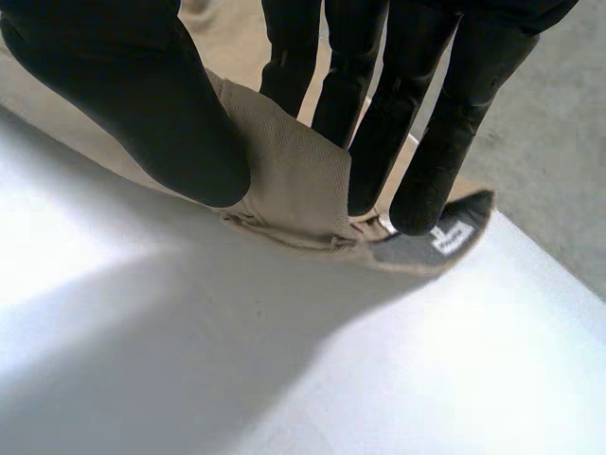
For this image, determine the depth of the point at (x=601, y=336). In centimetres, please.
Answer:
Approximately 42.2 centimetres.
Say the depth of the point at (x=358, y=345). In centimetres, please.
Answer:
Around 20.5 centimetres.
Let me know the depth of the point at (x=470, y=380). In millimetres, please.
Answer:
231 millimetres, roughly.
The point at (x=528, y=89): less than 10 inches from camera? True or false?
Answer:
false
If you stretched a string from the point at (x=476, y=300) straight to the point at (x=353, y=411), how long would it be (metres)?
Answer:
approx 0.185 metres
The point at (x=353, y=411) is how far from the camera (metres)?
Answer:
That's 0.172 metres.
